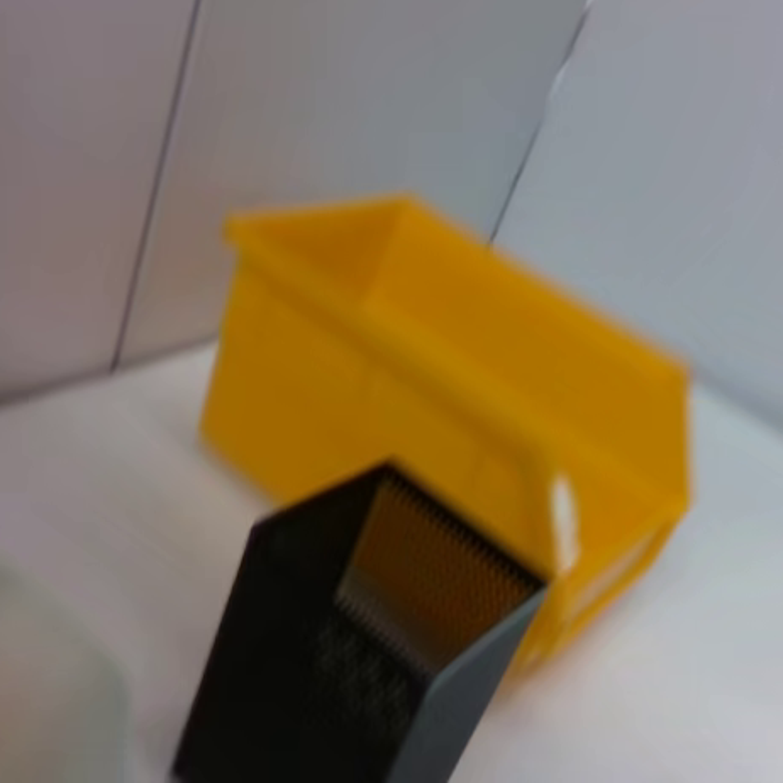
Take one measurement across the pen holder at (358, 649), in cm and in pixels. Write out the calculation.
True span ~ 9.4 cm
Edges: (225, 604), (492, 695)
Span in pixels = sqrt((492 - 225)**2 + (695 - 604)**2) = 282 px
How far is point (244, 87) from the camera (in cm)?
51.1
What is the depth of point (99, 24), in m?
0.416
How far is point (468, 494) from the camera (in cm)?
42.3
